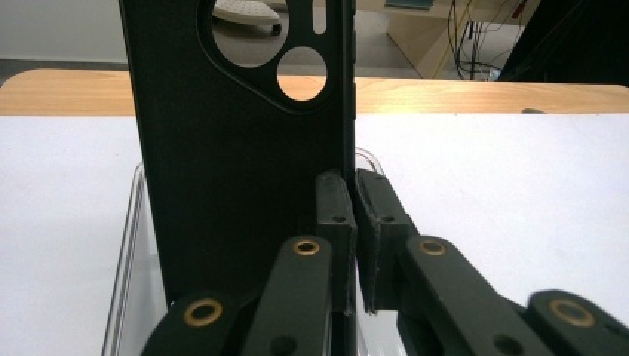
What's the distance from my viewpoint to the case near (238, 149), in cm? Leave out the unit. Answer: 10.8
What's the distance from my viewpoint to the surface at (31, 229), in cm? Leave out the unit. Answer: 17.3
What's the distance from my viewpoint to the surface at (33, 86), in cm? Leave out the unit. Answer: 27.7
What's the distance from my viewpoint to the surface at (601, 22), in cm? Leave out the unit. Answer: 109.8
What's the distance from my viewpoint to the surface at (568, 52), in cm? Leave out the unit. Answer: 119.1
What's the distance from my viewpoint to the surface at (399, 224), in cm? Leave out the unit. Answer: 7.5
